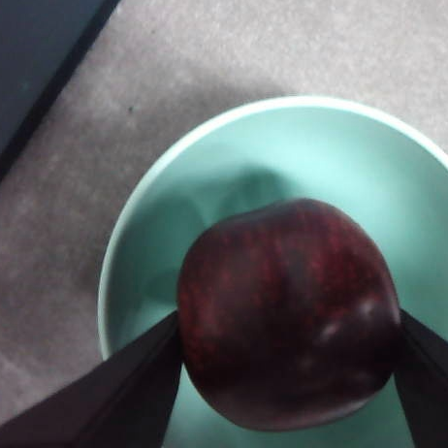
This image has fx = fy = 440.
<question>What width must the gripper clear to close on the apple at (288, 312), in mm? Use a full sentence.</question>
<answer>In reality, the apple at (288, 312) is 53 millimeters wide.</answer>
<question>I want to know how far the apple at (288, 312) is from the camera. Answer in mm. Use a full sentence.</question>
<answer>The apple at (288, 312) has a depth from the camera of 97 millimeters.</answer>
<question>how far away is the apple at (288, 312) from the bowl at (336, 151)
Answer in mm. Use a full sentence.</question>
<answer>Measured in 3D, the distance from the bowl at (336, 151) to the apple at (288, 312) is 74 millimeters.</answer>
